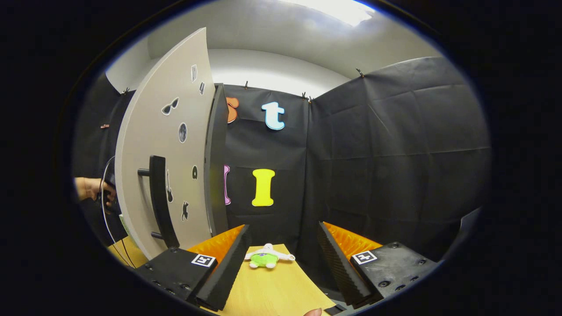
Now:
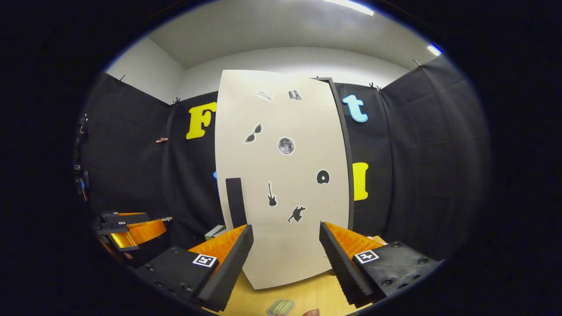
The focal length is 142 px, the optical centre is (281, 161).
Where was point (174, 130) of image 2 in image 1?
[115, 118]
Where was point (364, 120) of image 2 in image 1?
[279, 128]
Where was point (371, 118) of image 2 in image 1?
[289, 127]
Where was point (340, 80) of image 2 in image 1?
[269, 87]
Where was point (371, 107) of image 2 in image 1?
[293, 116]
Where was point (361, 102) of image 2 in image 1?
[282, 110]
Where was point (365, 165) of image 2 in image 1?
[271, 172]
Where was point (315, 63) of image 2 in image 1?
[253, 68]
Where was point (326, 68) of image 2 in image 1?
[261, 74]
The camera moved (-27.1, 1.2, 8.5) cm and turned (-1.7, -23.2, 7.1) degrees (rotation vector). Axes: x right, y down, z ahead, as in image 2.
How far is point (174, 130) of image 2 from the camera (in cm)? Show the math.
Match in image 1: (115, 118)
Lens distortion: too large to triangulate
Depth by eye ≈ 79.1 cm
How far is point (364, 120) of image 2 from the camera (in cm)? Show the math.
Match in image 1: (279, 128)
Lens distortion: too large to triangulate
Depth by eye ≈ 95.3 cm
